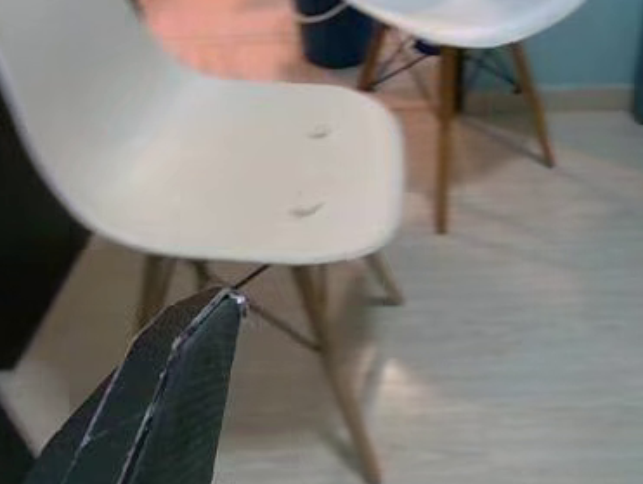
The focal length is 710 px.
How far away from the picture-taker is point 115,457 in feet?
0.244

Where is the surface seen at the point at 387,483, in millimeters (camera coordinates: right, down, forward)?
(89, 316, 941)

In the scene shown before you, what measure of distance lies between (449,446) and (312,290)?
0.303 metres

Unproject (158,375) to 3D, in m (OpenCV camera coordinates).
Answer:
(-0.018, 0.015, 0.083)

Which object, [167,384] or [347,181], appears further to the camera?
[347,181]

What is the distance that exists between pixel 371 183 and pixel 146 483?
0.794m

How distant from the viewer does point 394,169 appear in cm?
87.5

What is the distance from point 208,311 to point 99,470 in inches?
1.16

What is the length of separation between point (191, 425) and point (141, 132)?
34.25 inches

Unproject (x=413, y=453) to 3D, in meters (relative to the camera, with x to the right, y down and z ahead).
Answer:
(0.127, 0.287, 0.969)

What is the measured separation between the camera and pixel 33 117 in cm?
76.7

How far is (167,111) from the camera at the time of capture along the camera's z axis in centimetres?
96.0

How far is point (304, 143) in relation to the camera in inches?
36.33

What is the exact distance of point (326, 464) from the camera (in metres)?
0.977

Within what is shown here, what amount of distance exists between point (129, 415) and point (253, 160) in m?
0.840

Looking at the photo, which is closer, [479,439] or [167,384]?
[167,384]

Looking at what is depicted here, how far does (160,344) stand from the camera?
9.0 cm

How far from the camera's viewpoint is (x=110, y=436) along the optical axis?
7.7 centimetres

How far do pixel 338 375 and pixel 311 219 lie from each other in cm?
20.9

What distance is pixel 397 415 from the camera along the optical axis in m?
1.021
